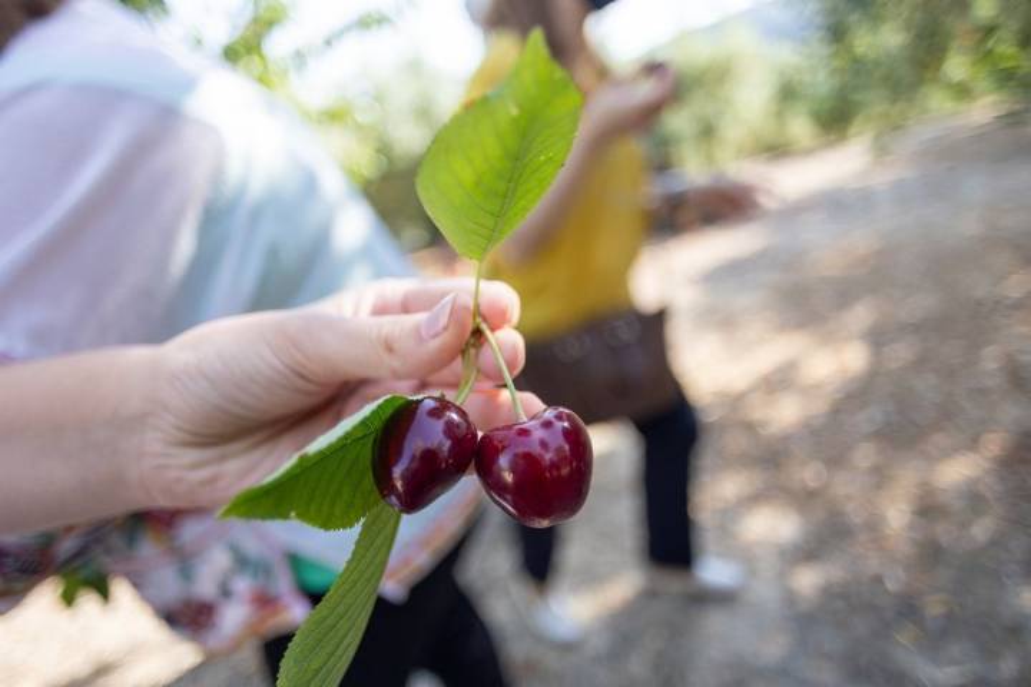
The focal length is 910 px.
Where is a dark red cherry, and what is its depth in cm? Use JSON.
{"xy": [537, 467], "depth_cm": 20.8}
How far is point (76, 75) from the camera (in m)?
0.32
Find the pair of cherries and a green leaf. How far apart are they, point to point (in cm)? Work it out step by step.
Pair of cherries: at (499, 457), depth ≈ 21.2 cm
Green leaf: at (501, 153), depth ≈ 21.4 cm
Difference in the image plane ≈ 7.1 cm
Depth difference = 21.4 - 21.2 = 0.2 cm
Straight-line distance = sqrt(difference in the image plane^2 + depth difference^2) = sqrt(7.1^2 + 0.2^2) = 7.1 cm
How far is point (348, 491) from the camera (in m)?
0.20
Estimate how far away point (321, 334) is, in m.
0.27
